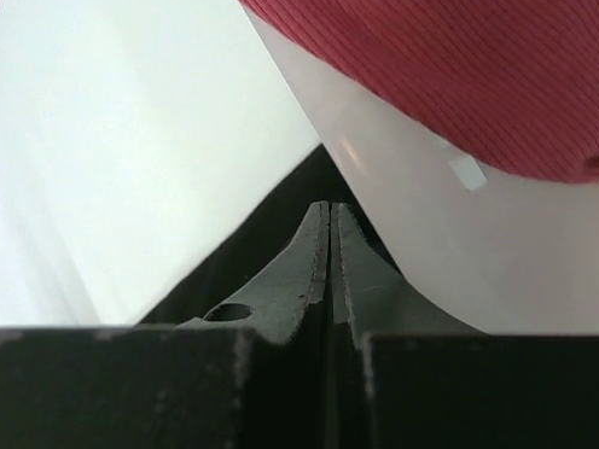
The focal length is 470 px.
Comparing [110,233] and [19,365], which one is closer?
[19,365]

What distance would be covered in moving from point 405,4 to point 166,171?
22.1 centimetres

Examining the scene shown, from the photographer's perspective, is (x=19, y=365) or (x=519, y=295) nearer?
(x=19, y=365)

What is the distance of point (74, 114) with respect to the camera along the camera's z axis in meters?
0.368

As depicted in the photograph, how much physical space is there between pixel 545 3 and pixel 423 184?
0.080 metres

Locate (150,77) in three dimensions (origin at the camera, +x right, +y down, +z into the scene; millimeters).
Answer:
(-93, -92, 301)

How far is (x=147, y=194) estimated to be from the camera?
323 millimetres

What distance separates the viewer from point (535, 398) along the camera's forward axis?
2.9 cm

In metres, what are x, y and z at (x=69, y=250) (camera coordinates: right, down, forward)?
(-0.194, 0.022, 0.411)

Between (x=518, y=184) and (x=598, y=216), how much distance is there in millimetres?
27

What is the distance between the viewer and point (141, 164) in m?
0.322

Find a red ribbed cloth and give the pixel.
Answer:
(482, 36)

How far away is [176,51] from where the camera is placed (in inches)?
11.03

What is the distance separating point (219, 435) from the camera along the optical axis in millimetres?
29

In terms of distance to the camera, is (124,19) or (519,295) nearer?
(519,295)

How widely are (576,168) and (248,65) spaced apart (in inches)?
6.73

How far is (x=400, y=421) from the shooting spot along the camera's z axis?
0.029 metres

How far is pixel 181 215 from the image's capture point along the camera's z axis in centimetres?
30.3
